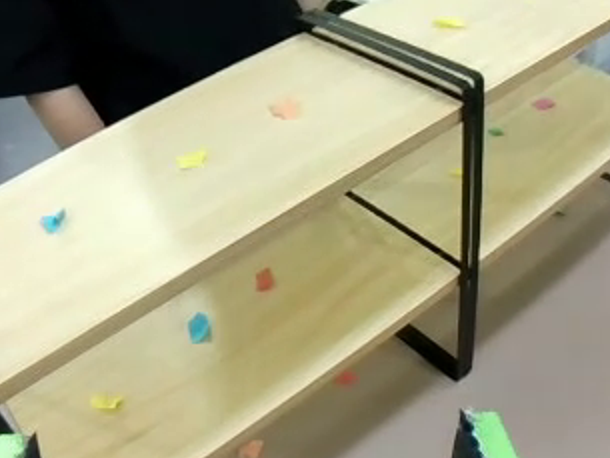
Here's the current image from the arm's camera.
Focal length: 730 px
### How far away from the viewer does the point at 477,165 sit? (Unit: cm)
It's about 57.0 cm away.

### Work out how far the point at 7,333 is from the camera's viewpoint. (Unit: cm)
41.5 cm, roughly.

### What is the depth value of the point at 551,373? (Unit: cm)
Approximately 74.9 cm.

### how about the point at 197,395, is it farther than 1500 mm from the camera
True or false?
False

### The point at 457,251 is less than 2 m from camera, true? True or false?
True

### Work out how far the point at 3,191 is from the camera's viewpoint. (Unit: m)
Roughly 0.526 m from the viewpoint.

